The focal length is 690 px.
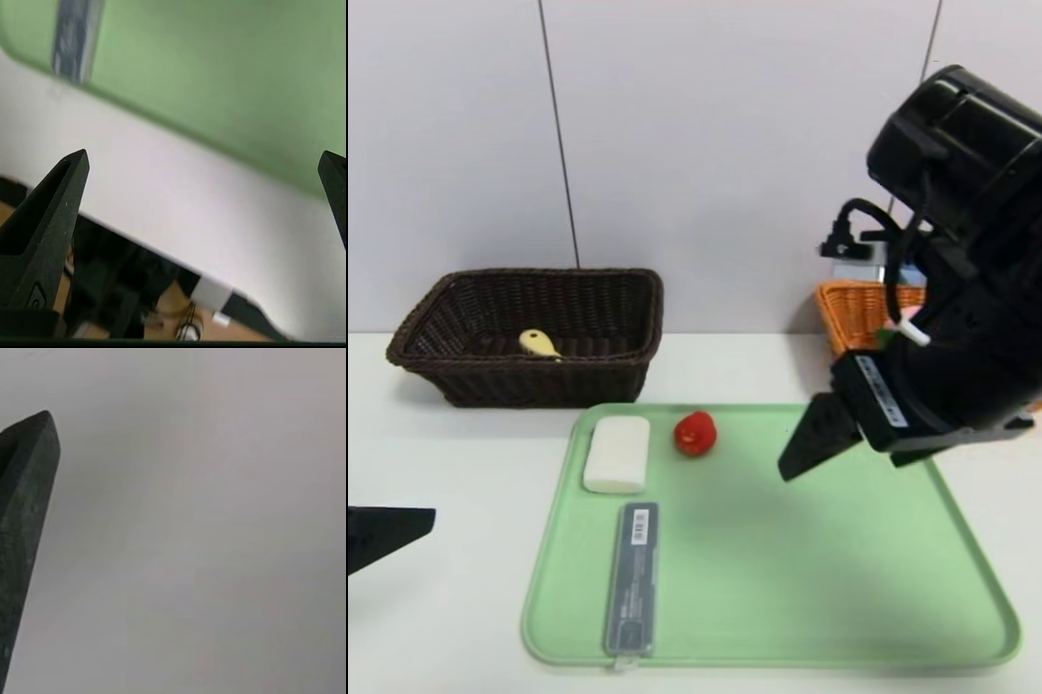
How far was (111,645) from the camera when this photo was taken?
0.924 ft

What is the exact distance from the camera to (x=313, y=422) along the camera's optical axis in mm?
271

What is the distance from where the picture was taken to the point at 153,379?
274 mm

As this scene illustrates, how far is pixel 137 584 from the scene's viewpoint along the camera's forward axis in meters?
0.280

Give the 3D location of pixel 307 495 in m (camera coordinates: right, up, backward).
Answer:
(0.055, 0.011, -0.273)

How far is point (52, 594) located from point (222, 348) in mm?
118

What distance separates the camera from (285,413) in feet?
0.892

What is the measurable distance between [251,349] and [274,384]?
17 mm

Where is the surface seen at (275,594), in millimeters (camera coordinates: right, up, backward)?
(41, -29, -276)

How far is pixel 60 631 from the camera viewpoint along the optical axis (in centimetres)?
28.2

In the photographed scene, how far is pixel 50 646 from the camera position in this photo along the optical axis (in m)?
0.283

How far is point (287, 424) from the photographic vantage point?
10.71 inches

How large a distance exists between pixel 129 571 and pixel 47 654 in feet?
0.148

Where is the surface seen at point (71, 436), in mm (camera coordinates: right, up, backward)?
(-39, 34, -278)

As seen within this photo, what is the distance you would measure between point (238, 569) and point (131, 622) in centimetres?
4.7

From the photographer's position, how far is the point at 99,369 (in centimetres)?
27.5
